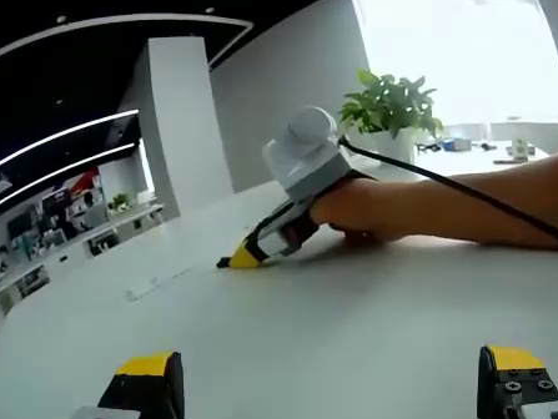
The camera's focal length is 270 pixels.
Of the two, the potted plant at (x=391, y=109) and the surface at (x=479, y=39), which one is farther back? The surface at (x=479, y=39) is farther.
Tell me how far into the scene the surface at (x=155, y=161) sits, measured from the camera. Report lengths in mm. Somewhere near 2340 mm.
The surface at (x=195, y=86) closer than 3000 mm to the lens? yes
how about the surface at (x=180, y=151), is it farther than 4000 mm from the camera no
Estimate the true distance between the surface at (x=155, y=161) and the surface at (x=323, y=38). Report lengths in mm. It comes to 2006 mm.
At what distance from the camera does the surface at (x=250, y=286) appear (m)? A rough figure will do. That's 0.27 m.
